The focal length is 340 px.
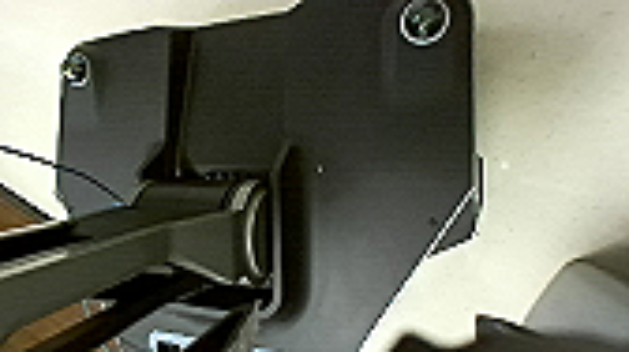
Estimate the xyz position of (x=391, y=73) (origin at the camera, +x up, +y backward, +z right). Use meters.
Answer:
(0.122, -0.401, 0.092)

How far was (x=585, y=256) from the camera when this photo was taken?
1.891 ft

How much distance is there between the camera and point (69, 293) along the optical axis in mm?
212

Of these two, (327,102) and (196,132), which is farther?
(196,132)

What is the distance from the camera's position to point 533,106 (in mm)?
596

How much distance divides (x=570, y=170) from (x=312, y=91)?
48.6 cm

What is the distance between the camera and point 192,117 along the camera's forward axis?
1.716 ft

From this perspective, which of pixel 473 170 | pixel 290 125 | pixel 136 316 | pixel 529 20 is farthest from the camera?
pixel 529 20

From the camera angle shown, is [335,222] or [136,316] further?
[335,222]

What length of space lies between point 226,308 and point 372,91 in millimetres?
323

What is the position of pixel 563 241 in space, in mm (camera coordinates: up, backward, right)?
(-117, -594, 440)

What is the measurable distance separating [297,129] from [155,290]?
240 mm

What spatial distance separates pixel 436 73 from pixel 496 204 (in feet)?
1.143

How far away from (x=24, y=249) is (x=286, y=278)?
25.8 cm

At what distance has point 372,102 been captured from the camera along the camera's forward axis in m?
0.407

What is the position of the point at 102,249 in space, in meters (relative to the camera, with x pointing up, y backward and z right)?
(-0.051, -0.233, -0.146)

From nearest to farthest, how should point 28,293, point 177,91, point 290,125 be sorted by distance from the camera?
point 28,293 < point 290,125 < point 177,91

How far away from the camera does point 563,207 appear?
592mm

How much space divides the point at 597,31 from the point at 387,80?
0.438 meters

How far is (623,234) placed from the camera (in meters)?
0.565

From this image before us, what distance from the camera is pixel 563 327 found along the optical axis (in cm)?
47.4

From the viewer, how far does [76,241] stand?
0.280 meters

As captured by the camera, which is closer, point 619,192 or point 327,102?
point 327,102
